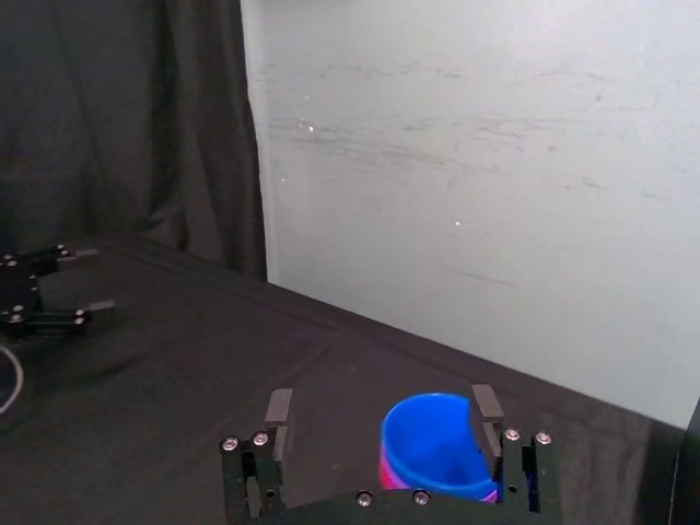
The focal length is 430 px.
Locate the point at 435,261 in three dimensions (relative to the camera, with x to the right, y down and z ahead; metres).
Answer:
(0.148, -0.013, 0.781)

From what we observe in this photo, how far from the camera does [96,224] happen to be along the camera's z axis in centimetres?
80.4

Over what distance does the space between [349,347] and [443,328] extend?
0.390m

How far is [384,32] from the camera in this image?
699 millimetres

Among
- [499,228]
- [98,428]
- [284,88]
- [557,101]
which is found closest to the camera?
[98,428]

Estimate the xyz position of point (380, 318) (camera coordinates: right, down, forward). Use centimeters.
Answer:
(5.4, 10.3, 90.1)

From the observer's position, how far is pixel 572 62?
0.565m

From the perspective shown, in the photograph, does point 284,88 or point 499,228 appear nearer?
point 499,228

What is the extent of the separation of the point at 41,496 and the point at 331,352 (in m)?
0.264

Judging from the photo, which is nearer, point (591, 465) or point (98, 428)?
point (591, 465)

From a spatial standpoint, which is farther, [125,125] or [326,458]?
[125,125]

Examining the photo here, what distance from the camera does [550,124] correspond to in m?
0.603

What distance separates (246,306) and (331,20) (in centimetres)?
52.7

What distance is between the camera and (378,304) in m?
0.890

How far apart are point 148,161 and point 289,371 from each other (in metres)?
0.600

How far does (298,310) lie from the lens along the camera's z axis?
0.548 metres

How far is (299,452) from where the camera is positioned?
338mm

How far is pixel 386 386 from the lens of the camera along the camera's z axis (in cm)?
41.1

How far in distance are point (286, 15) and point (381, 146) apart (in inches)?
12.04

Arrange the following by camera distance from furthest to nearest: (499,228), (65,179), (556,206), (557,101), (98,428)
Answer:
(65,179)
(499,228)
(556,206)
(557,101)
(98,428)

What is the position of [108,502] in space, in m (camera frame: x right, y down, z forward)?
(-0.171, 0.162, 0.296)

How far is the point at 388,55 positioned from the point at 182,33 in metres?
0.393

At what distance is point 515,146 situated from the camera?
0.639 m
